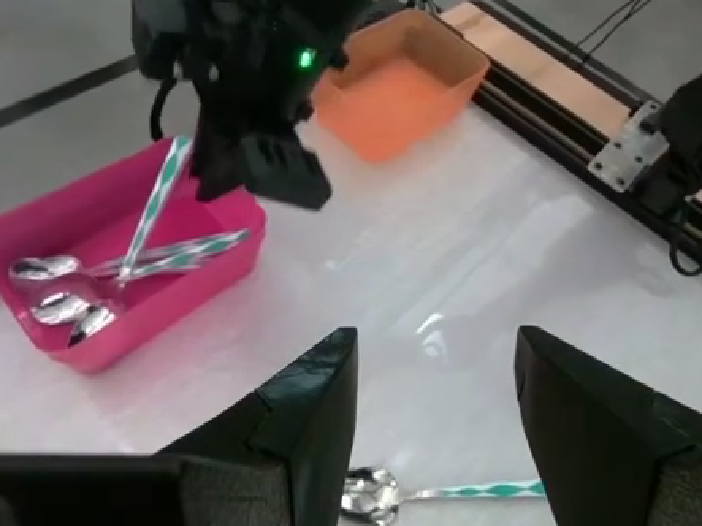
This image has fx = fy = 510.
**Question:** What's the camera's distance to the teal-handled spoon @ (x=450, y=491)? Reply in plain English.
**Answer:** Approximately 38.6 centimetres.

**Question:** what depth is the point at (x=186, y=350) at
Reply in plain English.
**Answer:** 42.3 centimetres.

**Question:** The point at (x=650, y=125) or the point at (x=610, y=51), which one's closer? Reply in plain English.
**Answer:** That would be the point at (x=650, y=125).

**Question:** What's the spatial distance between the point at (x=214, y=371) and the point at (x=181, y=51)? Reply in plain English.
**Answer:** I get 24.4 centimetres.

